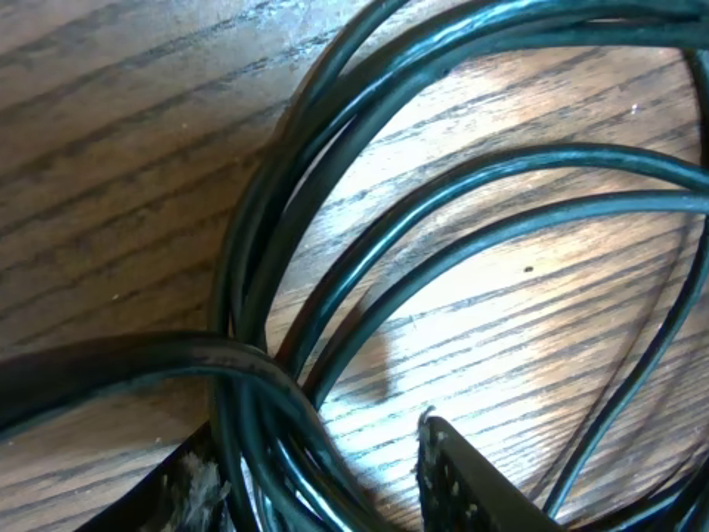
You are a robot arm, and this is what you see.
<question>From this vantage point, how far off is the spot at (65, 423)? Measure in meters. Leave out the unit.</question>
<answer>0.087</answer>
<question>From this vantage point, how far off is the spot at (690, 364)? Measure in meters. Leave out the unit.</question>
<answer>0.131</answer>
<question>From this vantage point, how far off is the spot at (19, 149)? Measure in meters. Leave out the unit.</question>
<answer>0.072</answer>
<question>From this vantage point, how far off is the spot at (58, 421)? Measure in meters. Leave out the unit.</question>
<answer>0.086</answer>
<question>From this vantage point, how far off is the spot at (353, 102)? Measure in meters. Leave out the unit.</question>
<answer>0.082</answer>
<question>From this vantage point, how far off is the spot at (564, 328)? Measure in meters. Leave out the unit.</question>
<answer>0.114</answer>
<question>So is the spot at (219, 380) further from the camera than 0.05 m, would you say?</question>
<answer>yes</answer>
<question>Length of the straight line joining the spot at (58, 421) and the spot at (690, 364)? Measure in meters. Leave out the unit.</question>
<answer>0.151</answer>
